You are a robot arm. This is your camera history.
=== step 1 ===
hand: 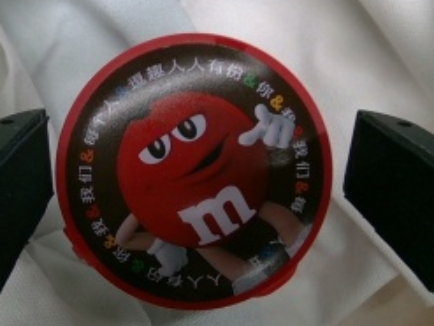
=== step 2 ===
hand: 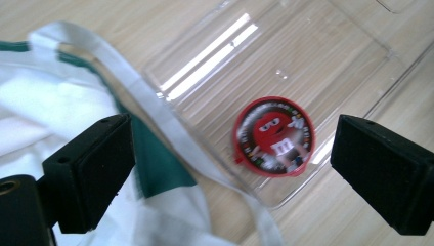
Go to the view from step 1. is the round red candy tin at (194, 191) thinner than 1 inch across No.
